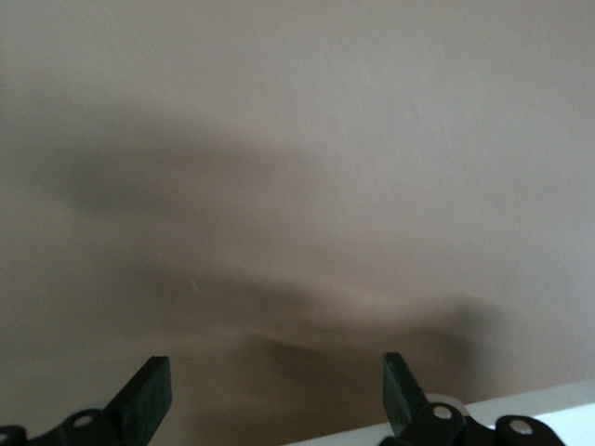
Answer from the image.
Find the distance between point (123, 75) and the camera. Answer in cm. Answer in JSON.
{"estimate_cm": 15.8}
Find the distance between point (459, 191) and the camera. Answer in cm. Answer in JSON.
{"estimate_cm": 18.4}
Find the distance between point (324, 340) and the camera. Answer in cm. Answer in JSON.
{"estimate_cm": 19.9}
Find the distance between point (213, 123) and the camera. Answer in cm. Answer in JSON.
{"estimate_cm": 16.6}
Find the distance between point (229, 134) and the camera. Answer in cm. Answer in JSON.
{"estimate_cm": 16.8}
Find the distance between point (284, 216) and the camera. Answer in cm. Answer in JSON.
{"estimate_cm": 18.0}
